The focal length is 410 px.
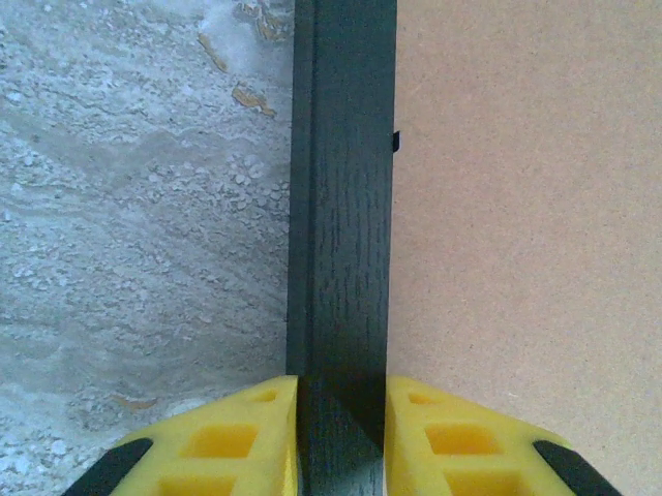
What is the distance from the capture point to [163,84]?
9.8cm

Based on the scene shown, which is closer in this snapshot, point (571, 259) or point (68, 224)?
point (68, 224)

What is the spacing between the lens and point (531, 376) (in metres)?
0.131

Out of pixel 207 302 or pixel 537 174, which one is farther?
pixel 537 174

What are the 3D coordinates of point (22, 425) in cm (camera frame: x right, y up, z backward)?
(-7.2, -4.1, -9.2)

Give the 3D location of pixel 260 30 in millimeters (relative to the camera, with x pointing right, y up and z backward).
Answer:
(-19, 56, -103)

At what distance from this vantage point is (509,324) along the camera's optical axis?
128 mm

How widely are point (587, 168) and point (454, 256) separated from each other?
5.8 cm

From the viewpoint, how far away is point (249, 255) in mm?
105

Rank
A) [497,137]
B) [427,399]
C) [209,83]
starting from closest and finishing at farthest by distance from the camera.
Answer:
1. [427,399]
2. [209,83]
3. [497,137]

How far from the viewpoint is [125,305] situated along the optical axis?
0.097 m

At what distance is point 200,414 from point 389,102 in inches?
2.99

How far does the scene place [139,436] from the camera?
0.065 metres

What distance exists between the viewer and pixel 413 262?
11.8cm

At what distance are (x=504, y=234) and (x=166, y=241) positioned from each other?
0.321 ft

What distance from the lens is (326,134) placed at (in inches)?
3.41

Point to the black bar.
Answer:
[342,206]

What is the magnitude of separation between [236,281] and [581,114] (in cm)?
12.2
